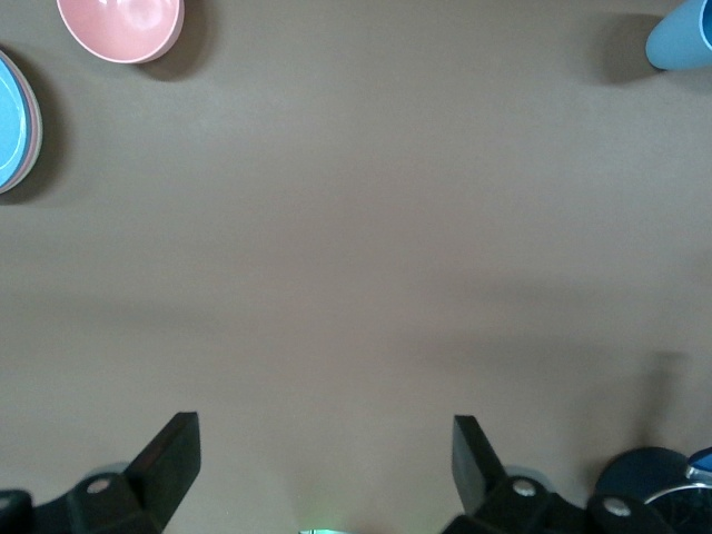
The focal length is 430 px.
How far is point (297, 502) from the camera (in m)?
0.654
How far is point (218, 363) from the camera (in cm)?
60.7
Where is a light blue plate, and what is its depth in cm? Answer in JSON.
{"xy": [8, 141], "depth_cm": 52.4}
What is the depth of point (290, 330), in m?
0.591
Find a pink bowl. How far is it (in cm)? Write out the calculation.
Position in the image: (119, 30)
Edge pixels: (70, 31), (179, 31)
Span in the image = 179 − 70 = 109 px
True span ≈ 12.4 cm
Depth = focal length × true span / span in the image = 430 × 12.4 / 109 = 48.9 cm
